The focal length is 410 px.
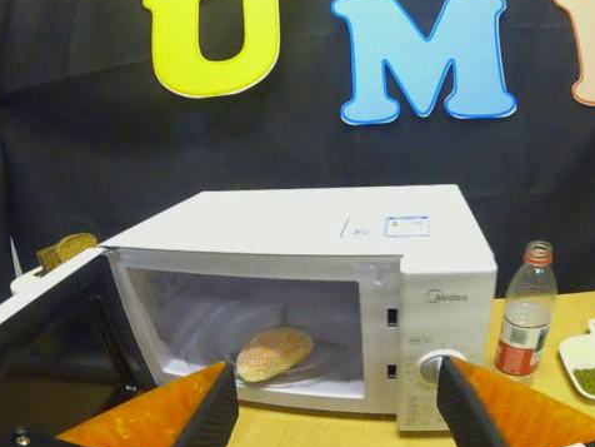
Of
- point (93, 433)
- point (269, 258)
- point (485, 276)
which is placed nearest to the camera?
point (93, 433)

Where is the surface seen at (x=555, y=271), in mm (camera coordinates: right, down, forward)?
(525, 119, 693)

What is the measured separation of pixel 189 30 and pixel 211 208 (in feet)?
1.597

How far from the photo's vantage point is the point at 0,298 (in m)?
0.805

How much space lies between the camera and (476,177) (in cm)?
70.4

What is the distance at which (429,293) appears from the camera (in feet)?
0.999

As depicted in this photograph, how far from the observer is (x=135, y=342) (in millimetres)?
432

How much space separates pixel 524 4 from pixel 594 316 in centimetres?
67.4

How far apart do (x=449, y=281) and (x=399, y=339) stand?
0.259ft

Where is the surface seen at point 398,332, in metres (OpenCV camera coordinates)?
(0.091, 0.115, 0.350)

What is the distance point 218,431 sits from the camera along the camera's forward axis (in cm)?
11.9

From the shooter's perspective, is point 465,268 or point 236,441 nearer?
point 465,268

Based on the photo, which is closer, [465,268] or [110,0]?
[465,268]

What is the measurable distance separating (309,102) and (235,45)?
0.209m

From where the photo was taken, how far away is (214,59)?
752 millimetres

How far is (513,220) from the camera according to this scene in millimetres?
703

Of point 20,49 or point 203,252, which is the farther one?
point 20,49

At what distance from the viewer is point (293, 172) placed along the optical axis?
0.785 metres

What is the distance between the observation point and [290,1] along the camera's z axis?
2.257ft

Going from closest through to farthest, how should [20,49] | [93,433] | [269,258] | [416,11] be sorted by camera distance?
[93,433] < [269,258] < [416,11] < [20,49]

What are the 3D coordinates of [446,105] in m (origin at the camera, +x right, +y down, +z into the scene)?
(0.278, -0.249, 0.683)

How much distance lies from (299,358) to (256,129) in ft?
1.698

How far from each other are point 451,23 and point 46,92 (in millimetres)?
952
